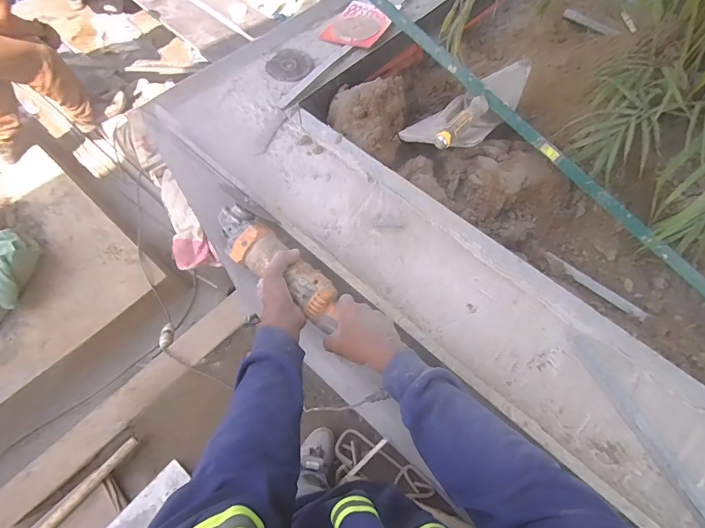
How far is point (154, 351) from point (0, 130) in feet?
4.046

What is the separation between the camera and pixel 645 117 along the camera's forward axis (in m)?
0.680

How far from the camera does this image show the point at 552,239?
838mm

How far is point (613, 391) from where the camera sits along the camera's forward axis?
561 millimetres

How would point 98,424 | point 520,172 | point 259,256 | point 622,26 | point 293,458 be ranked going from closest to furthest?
point 293,458
point 259,256
point 520,172
point 622,26
point 98,424

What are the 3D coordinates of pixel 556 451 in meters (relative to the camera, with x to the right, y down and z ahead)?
(0.264, 0.243, 0.506)

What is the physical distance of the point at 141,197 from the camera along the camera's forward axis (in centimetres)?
203.1

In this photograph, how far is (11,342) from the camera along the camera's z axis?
157.0 cm

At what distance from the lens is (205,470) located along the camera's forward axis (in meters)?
0.381

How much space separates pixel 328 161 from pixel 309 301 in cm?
31.6

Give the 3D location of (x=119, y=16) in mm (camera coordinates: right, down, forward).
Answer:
(-1312, -1396, 2295)

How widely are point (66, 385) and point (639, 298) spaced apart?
199.8 centimetres

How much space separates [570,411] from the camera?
560mm

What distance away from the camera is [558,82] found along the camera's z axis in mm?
850

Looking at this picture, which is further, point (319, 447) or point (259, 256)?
point (319, 447)

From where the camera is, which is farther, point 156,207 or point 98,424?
point 156,207

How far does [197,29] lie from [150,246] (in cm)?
117.8

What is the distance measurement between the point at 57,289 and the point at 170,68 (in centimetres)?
125.3

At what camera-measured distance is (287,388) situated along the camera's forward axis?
48.0cm

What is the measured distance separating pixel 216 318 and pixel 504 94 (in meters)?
1.336

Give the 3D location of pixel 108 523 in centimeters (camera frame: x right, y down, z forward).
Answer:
(-76.6, 81.8, 124.8)

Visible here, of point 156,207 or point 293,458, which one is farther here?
point 156,207

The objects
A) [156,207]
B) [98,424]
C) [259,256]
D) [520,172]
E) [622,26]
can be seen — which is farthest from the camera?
[156,207]
